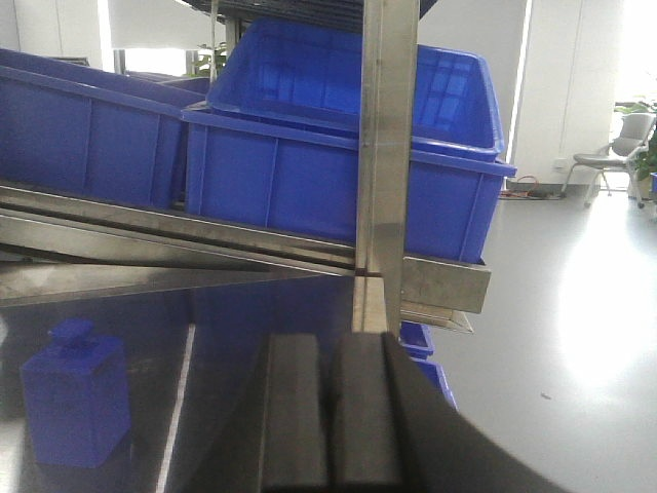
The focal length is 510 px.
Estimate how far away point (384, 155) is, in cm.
63.0
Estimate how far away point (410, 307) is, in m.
0.750
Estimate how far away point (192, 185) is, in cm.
73.5
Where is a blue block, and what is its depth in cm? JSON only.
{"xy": [74, 382], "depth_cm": 30.4}
